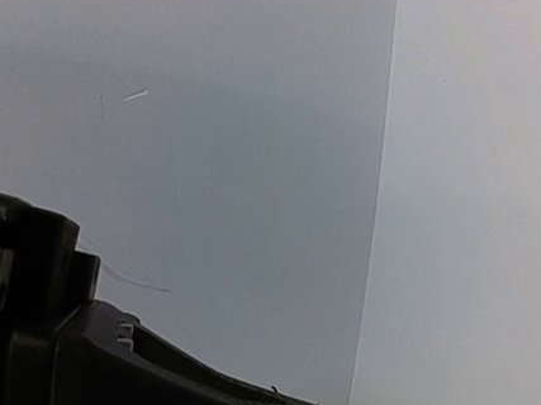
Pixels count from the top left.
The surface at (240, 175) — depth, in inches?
19.7 in.
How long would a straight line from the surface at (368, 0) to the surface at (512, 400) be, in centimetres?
58.5 cm.
